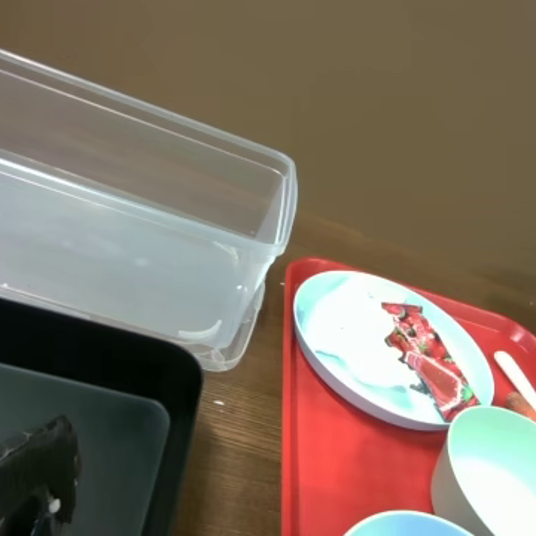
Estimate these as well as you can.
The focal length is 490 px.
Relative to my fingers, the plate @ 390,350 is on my right.
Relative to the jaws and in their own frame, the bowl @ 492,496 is 11.7 cm to the right, 20.4 cm down and 15.0 cm forward.
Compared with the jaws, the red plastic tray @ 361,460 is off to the right.
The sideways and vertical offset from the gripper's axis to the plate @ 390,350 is 6.5 cm to the right and 17.7 cm down.
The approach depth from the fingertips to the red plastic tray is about 16.0 cm.
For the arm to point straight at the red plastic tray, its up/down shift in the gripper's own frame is 18.2 cm down.
